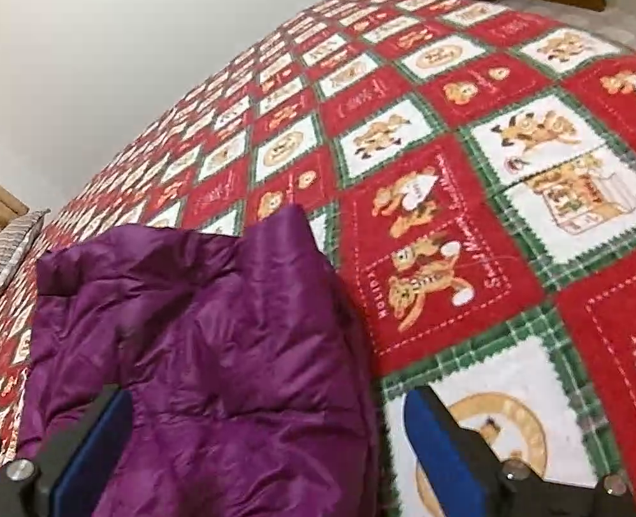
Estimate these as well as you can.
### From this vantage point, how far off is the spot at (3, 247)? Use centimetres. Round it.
127 centimetres

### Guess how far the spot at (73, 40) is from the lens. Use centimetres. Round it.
166 centimetres

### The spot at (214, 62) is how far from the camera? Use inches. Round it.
77 inches

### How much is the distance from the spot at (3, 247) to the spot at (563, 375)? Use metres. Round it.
1.84 metres

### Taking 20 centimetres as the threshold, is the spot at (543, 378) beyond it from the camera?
no

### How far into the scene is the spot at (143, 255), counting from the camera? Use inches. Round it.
8 inches

